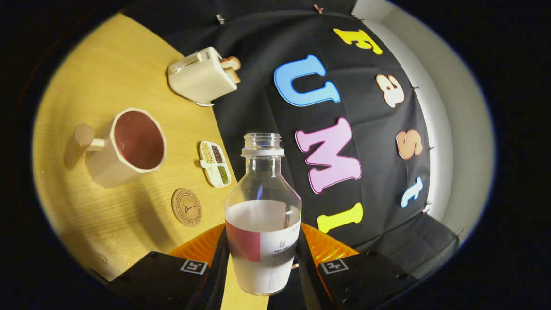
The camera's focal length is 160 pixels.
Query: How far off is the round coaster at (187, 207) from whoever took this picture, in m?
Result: Approximately 0.249 meters
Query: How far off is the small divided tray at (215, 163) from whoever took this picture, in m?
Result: Approximately 0.423 meters
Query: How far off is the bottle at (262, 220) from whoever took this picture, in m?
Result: Approximately 0.093 meters
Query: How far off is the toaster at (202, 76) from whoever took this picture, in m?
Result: Approximately 0.345 meters
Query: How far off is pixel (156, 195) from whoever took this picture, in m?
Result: Approximately 0.196 meters
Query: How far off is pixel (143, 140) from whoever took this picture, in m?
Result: Approximately 0.130 meters
